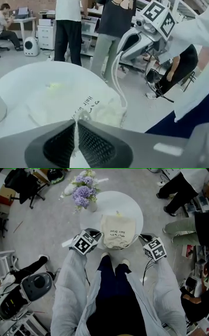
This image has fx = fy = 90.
(1) Given 0.39 m, is the bag at (68,102) nearer the camera than that?
Solution: yep
(2) Given 0.12 m, is the spot at pixel (56,96) nearer the camera than that?
Solution: nope
(3) Given 4.5 m, is the spot at pixel (154,84) nearer the camera than that?
Solution: yep
